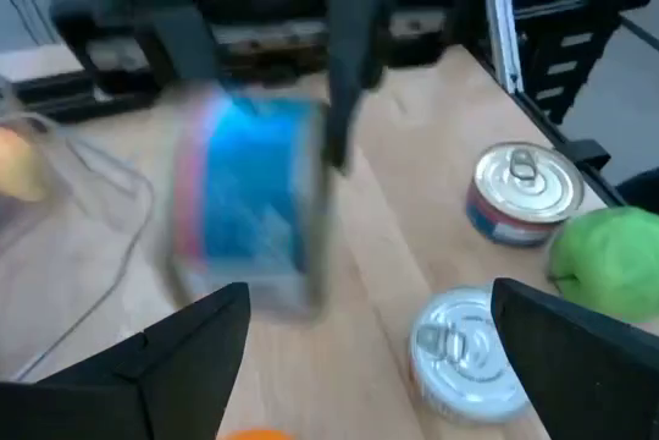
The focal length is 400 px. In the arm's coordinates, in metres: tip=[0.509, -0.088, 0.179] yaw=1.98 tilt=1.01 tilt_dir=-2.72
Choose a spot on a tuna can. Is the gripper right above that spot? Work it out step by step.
Tuna can: pixel (252, 171)
Spot straight below the gripper: (357, 429)
Gap right in the image ≈ -0.032 m
Gap up in the image ≈ 0.029 m
Image right, in the arm's axes = (cos(yaw), sin(yaw)) = (cos(1.98), sin(1.98)) = (-0.398, 0.917)
Image up, in the arm's axes = (-sin(yaw), cos(yaw)) = (-0.917, -0.398)
Move = gap right * image right + gap up * image up = -0.032 * (-0.398, 0.917) + 0.029 * (-0.917, -0.398) = (-0.014, -0.041) m
Target = tip + move = (0.509, -0.088) + (-0.014, -0.041) = (0.495, -0.129) m
Length of the move = sqrt((-0.014)^2 + (-0.041)^2) = 0.043 m
Lined up (within 0.02 m)? 0.043 >= 0.02, so no
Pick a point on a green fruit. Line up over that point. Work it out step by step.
Green fruit: pixel (620, 258)
Spot straight below the gripper: (357, 429)
Gap right in the image ≈ 0.166 m
Gap up in the image ≈ 0.081 m
Image right, in the arm's axes = (cos(yaw), sin(yaw)) = (cos(1.98), sin(1.98)) = (-0.398, 0.917)
Image up, in the arm's axes = (-sin(yaw), cos(yaw)) = (-0.917, -0.398)
Move = gap right * image right + gap up * image up = 0.166 * (-0.398, 0.917) + 0.081 * (-0.917, -0.398) = (-0.140, 0.120) m
Target = tip + move = (0.509, -0.088) + (-0.140, 0.120) = (0.369, 0.032) m
Length of the move = sqrt((-0.140)^2 + 0.120^2) = 0.184 m
Lined up before the move (within 0.02 m)? 0.184 >= 0.02, so no
